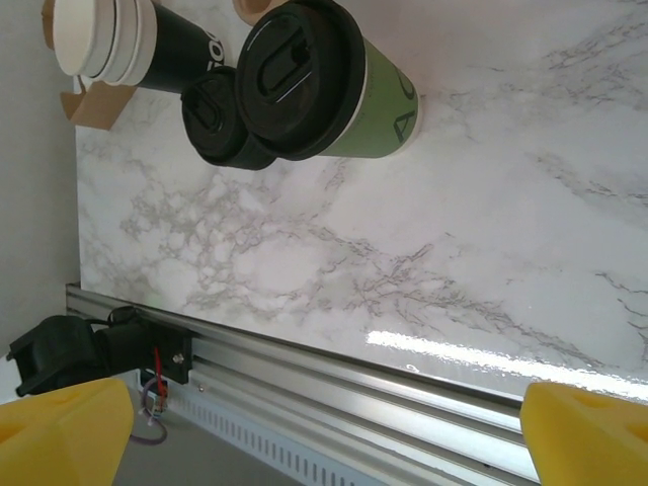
Input: If the arm on the image's left takes whichever of the two is further left, which does it take, the cup or the black lid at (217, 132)?
Output: The black lid.
Input: If the true camera distance of the black lid were mistakenly recorded as the distance of the cup, would the recorded value for the cup be too high or too low?
Output: Too high.
Input: Suppose an object were set at the exact midpoint of the black lid and the cup. Would it show up right of the black lid in the image?
Output: Yes.
